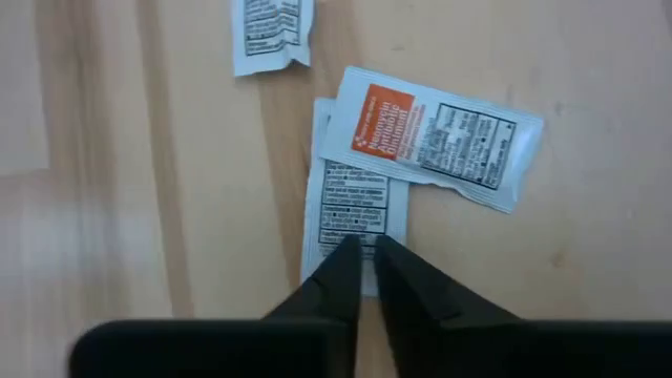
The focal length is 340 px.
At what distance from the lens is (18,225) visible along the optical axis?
0.099 metres

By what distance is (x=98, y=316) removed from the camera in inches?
3.76

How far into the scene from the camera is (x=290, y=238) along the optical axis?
89 millimetres

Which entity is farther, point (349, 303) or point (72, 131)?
point (72, 131)

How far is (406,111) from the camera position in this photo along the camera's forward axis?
0.284 ft

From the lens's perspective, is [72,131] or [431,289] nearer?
[431,289]

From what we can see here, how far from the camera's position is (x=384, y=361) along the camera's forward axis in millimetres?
87

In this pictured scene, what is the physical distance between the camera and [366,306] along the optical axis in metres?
0.088

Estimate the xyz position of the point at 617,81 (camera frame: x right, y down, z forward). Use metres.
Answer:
(0.067, -0.026, 0.081)

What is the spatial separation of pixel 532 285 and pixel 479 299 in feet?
0.087

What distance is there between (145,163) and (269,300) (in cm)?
5.1

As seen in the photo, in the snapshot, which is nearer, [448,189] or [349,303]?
[349,303]

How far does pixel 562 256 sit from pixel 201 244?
0.301 feet

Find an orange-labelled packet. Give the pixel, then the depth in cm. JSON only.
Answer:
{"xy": [439, 133], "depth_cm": 8.6}

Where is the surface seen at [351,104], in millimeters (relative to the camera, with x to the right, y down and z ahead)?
(3, -22, 87)

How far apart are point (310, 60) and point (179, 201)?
52 millimetres

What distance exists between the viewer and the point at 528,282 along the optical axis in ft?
0.272

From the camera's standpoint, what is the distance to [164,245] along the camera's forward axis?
0.093 metres
